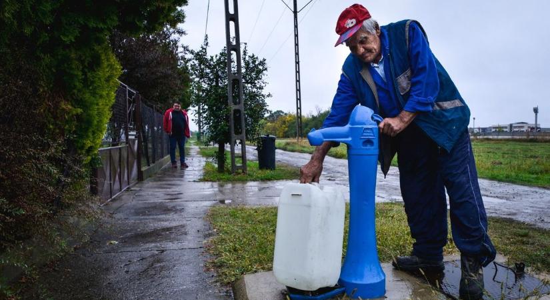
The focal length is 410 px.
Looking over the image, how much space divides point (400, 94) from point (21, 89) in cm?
247

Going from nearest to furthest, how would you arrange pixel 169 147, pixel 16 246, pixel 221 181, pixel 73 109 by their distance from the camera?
pixel 16 246
pixel 73 109
pixel 221 181
pixel 169 147

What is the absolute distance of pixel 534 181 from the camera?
33.1ft

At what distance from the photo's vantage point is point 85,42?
3887 mm

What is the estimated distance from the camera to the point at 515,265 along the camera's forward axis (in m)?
2.76

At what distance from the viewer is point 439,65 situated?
8.38ft

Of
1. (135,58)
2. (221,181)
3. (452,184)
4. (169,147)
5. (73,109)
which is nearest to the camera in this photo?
(452,184)

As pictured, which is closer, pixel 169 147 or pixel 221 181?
pixel 221 181

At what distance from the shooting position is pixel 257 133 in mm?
10086

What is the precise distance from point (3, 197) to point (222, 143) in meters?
7.34

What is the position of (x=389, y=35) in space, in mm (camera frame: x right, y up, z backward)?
(713, 715, -2539)

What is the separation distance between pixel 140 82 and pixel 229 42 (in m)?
5.71

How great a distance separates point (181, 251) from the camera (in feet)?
11.4

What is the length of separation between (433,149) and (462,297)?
90cm

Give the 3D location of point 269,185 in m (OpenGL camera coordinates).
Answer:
(-0.12, -0.71, -8.13)

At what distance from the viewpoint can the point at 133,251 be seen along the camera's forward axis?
11.4 ft

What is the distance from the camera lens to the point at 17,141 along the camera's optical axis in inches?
98.8

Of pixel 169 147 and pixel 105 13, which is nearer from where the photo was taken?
pixel 105 13

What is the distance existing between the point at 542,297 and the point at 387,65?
1.56 m

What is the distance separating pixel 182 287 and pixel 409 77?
6.48 feet

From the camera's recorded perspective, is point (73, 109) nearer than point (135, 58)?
Yes

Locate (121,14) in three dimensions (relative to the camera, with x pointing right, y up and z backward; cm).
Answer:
(-163, 144, -433)

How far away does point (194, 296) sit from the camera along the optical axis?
101 inches
